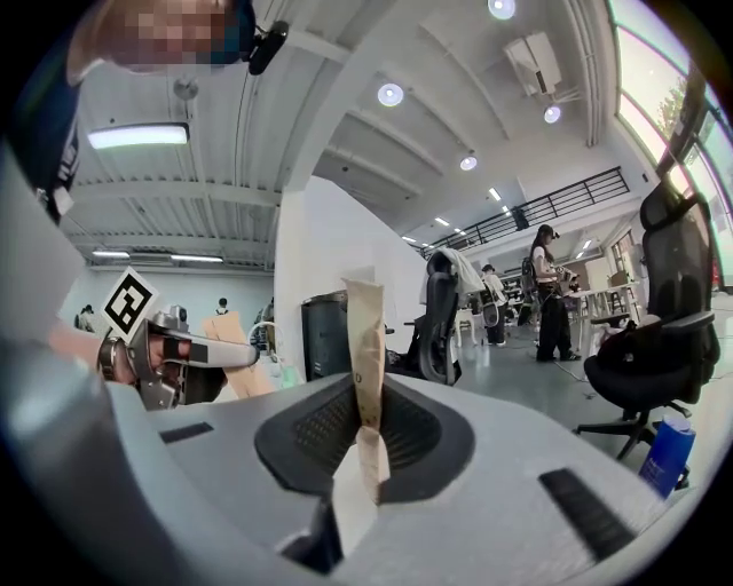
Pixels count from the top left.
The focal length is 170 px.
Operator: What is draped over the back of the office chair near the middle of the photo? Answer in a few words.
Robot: A light-coloured garment or cloth
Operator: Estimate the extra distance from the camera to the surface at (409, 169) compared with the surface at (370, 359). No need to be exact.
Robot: About 18 feet
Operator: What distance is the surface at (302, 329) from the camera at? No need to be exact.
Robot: About 5 feet
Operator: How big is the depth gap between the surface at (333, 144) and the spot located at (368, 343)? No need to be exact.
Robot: About 14 feet
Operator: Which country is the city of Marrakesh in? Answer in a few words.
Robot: Morocco
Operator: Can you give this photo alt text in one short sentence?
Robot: A fisheye view from a gripper holding a thin, beige, paper-like item in a bright, high-ceilinged workspace with people and office chairs.
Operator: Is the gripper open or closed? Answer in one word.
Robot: Closed
